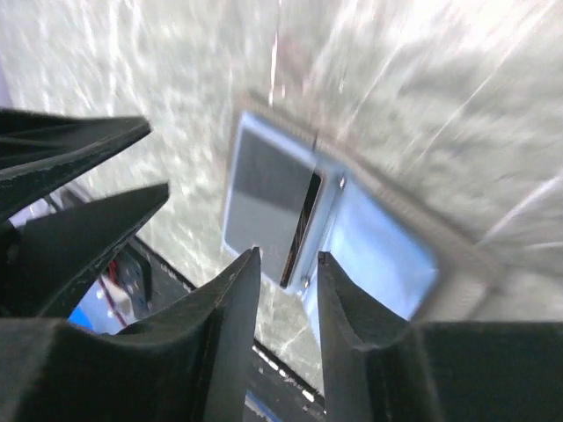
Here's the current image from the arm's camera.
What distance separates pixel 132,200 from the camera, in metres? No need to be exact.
I'd estimate 0.20 meters.
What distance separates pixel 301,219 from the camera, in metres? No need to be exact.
I'd estimate 0.20 meters.
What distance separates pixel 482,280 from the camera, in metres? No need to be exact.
I'd estimate 0.16 meters.
